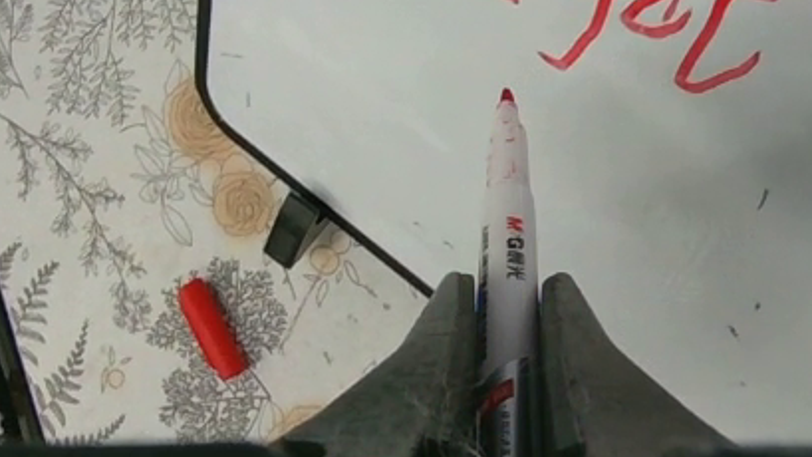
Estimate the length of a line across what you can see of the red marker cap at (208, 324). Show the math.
True size ≈ 4.3 cm
Edge pixels: (187, 282), (234, 376)
Apparent size = √((234 - 187)² + (376 - 282)²) = 105 px
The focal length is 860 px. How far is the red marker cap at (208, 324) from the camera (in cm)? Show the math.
Depth = focal length · true size / apparent size = 860 · 4.3 / 105 = 35.2 cm
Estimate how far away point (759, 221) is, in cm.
22.4
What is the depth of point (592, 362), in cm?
10.0
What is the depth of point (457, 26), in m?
0.242
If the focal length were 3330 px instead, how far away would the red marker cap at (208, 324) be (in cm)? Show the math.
Depth = focal length · true size / apparent size = 3330 · 4.3 / 105 = 136.4 cm
